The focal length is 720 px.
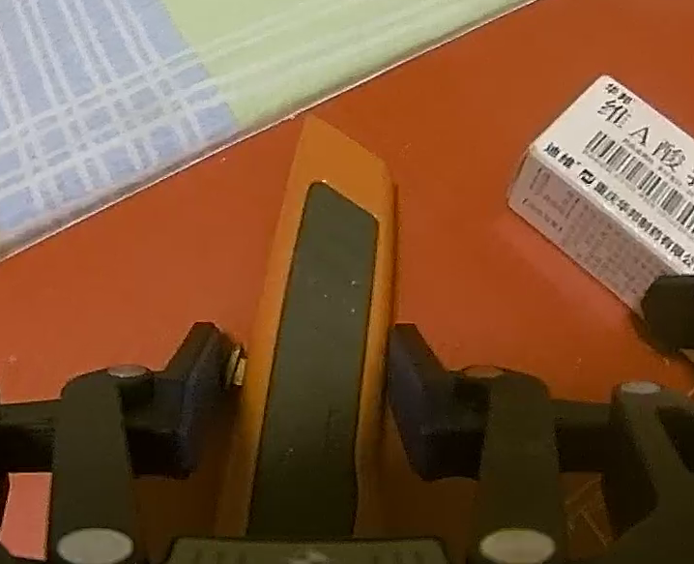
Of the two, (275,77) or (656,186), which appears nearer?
(656,186)

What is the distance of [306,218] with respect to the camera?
0.560 ft

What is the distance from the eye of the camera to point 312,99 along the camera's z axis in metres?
0.205

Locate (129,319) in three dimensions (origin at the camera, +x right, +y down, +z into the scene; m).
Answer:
(-0.054, 0.010, 0.173)

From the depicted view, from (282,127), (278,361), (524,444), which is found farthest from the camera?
(282,127)

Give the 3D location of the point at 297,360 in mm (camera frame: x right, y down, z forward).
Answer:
(-11, 17, 154)

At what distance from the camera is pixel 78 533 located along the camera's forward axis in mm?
66

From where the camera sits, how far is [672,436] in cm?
8.9

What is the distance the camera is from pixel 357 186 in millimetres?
177

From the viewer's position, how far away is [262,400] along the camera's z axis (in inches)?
5.90

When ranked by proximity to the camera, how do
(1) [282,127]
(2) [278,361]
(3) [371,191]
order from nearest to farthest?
1. (2) [278,361]
2. (3) [371,191]
3. (1) [282,127]

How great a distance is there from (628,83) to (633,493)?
17.3 cm

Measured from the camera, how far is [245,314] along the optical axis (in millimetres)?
176

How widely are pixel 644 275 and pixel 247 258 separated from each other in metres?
0.101

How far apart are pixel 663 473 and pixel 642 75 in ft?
0.591

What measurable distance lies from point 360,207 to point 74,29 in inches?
4.57

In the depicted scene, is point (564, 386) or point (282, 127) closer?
point (564, 386)

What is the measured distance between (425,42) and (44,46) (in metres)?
0.123

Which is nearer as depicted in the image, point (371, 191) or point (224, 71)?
point (371, 191)

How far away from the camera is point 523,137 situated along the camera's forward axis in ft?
0.671

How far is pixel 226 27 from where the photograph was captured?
0.214 m

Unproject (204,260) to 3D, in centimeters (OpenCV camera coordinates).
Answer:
(-3.6, -0.5, 18.2)
